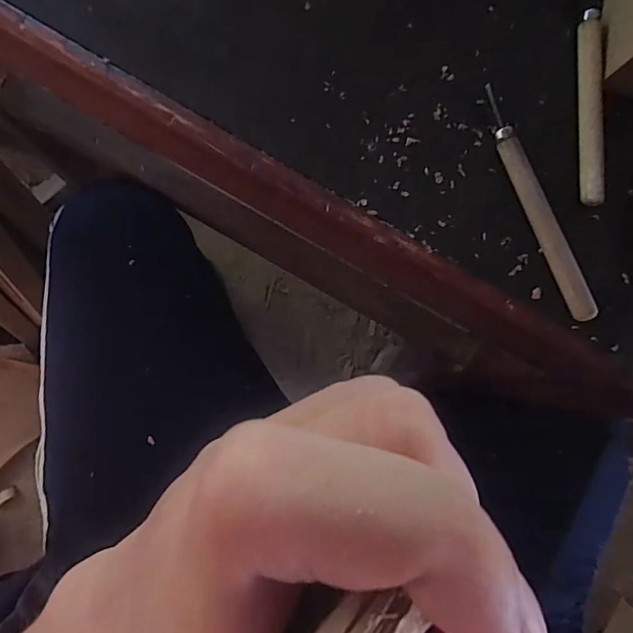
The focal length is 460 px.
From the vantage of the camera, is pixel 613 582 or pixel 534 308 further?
pixel 613 582

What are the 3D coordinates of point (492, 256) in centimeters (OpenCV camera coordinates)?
(9.3, -3.2, 24.2)

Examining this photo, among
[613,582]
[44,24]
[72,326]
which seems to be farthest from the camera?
[613,582]

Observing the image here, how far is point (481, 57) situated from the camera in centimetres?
25.1

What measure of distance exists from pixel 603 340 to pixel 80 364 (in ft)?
1.328

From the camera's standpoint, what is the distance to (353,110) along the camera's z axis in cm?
24.1

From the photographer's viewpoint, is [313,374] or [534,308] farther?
[313,374]

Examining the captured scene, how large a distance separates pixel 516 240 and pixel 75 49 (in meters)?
0.251

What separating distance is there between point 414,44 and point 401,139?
55 millimetres

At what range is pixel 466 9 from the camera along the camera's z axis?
252 millimetres

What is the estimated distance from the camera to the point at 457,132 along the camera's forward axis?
24.6cm

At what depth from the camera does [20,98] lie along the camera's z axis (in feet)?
1.420

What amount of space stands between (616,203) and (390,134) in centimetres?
12.9

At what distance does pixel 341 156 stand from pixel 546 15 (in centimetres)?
14.4

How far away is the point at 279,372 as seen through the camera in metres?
0.964

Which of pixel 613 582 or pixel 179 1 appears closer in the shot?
pixel 179 1

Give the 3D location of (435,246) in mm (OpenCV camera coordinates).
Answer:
(62, -37, 240)

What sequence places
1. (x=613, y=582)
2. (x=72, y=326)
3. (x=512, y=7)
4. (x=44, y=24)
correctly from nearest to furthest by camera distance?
1. (x=44, y=24)
2. (x=512, y=7)
3. (x=72, y=326)
4. (x=613, y=582)

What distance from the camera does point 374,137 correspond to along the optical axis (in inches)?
9.53

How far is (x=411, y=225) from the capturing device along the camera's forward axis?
24.1 cm

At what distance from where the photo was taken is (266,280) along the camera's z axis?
3.047 ft

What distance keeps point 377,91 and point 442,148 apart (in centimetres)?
4.6

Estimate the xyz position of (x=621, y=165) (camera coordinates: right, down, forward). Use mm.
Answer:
(171, -85, 257)
